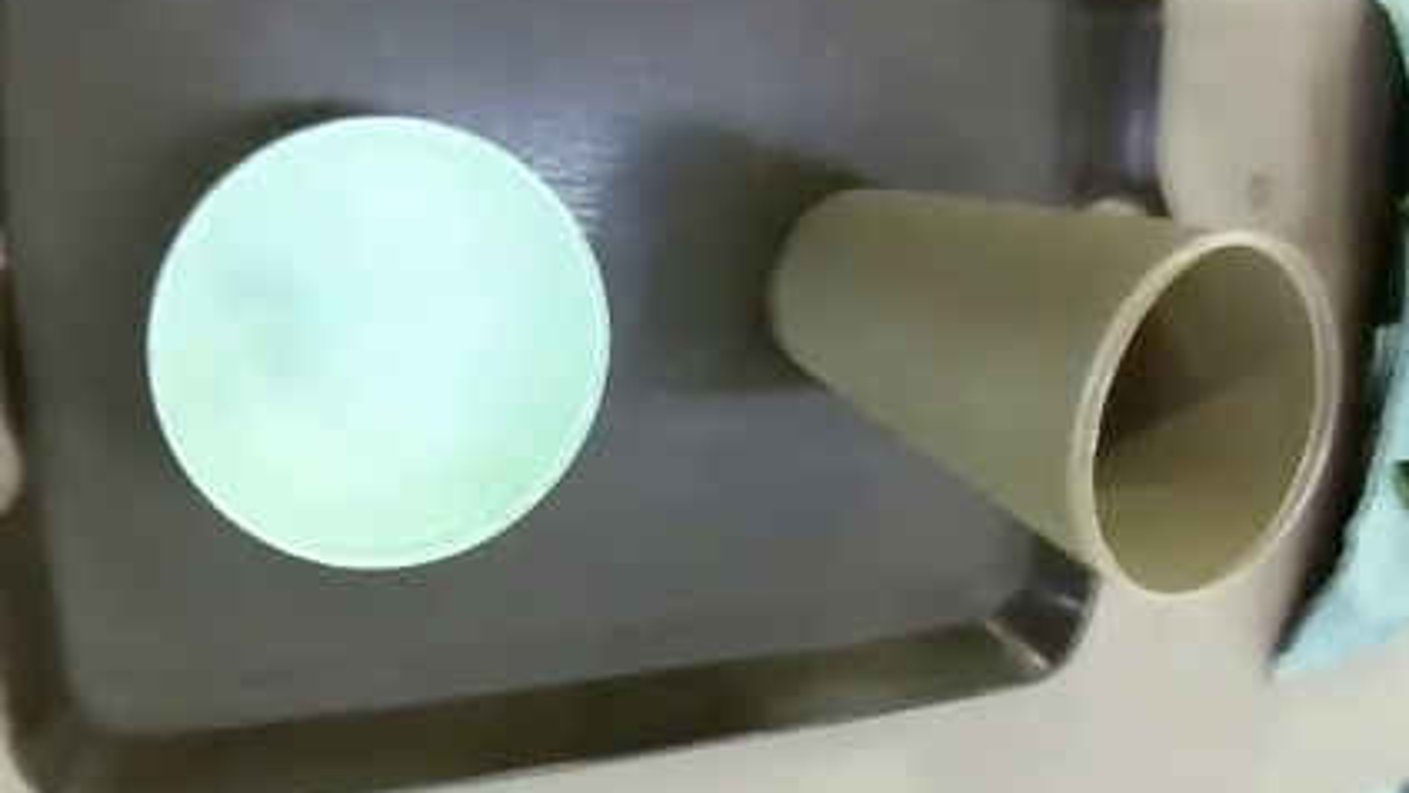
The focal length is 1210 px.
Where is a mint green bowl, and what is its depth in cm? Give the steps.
Location: (381, 308)
Endpoints: (148, 343), (607, 343)
Size in the image = 607 - 148 = 459 px
Actual size: about 11.5 cm
Depth = focal length * actual size / size in the image = 1210 * 11.5 / 459 = 30.3 cm
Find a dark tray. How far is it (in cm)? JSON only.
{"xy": [714, 34], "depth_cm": 34.6}
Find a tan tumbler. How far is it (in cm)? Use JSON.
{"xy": [1004, 328], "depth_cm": 25.9}
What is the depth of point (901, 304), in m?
0.302
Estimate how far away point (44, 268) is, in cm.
31.1
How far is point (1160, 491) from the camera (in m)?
0.294
